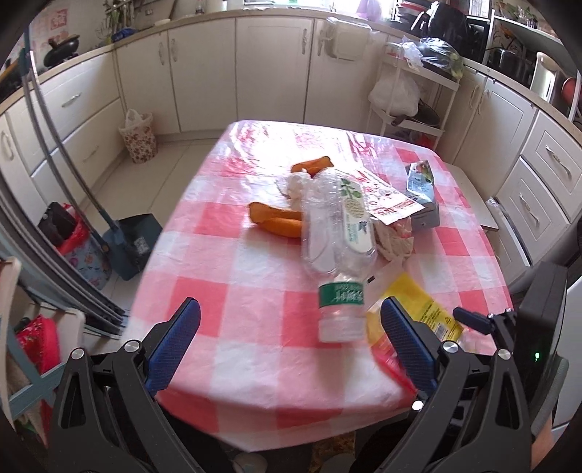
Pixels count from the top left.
**Question:** How far from the camera would you say point (361, 418) is? A rough figure will do.
**Answer:** 16 cm

**Question:** I need to know: is point (151, 239) nearer the camera than point (185, 198) is?
**Answer:** no

**Question:** Calculate the distance from point (371, 73) to point (255, 151). A rough figure will do.
**Answer:** 94 cm

**Question:** Compute the depth of point (255, 151) in camera coordinates. A rough figure will do.
**Answer:** 37 cm

**Question:** Report the depth value at point (282, 261). A rough figure will do.
**Answer:** 24 cm

